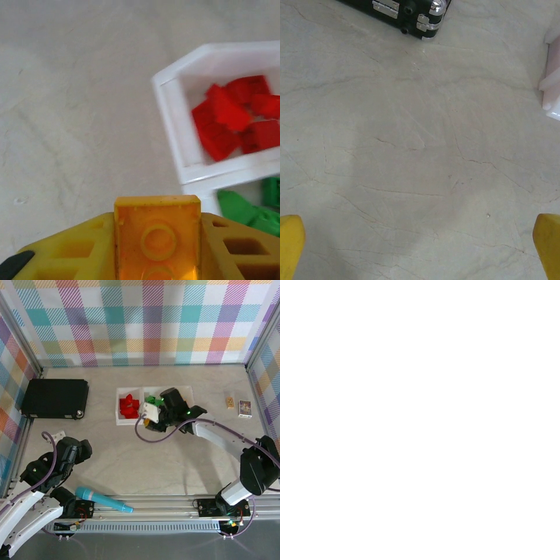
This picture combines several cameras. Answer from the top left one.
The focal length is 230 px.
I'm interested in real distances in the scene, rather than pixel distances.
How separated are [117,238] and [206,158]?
0.629ft

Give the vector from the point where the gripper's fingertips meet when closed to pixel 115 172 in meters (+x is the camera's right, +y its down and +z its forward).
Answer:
(-0.033, -0.002, 0.150)

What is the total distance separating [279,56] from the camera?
0.783 feet

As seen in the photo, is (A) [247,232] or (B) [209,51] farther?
(B) [209,51]

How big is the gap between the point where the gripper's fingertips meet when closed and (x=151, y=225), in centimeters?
1.3

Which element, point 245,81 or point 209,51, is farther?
point 245,81

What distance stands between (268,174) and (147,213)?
0.147 m

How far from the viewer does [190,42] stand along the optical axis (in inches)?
12.20

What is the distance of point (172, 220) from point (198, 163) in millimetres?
138

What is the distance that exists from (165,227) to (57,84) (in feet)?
0.737

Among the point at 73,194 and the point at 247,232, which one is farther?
the point at 73,194

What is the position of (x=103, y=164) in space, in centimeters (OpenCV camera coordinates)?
(-3.7, 2.6, 24.2)

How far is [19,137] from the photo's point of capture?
235mm

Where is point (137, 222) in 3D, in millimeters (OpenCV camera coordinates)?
(-1, 29, 81)

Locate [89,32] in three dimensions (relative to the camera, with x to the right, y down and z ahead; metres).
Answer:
(-0.061, -0.132, 0.285)

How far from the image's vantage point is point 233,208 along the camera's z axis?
0.731 feet

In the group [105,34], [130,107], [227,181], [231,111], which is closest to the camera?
[227,181]

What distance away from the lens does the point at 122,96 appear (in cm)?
26.8

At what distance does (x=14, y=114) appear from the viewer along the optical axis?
0.241 m

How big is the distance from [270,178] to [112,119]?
18.8cm

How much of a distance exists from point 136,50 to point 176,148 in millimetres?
146

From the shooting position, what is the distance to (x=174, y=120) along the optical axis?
0.731ft

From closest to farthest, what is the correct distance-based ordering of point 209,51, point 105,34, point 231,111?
point 209,51
point 231,111
point 105,34

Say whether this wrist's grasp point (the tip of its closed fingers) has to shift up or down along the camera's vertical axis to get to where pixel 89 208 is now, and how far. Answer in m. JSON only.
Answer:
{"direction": "down", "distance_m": 0.032}

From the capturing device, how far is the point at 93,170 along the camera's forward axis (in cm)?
23.9

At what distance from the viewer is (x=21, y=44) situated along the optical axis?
26.4cm

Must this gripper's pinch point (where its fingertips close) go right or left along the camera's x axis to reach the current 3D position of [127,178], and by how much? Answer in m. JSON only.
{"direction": "left", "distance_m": 0.020}
